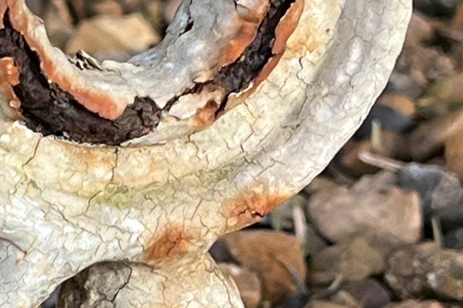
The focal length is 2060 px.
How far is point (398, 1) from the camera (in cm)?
32.9
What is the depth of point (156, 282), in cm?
33.7
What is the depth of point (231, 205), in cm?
33.3
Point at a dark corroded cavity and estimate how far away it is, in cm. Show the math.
Position in the image: (142, 108)
Opposite edges: (18, 100), (274, 54)
Size in the image = sqrt((274 - 18)**2 + (100 - 54)**2) = 260 px
Actual size ~ 4.0 cm
Distance = focal length * actual size / size in the image = 2060 * 4.0 / 260 = 31.7 cm
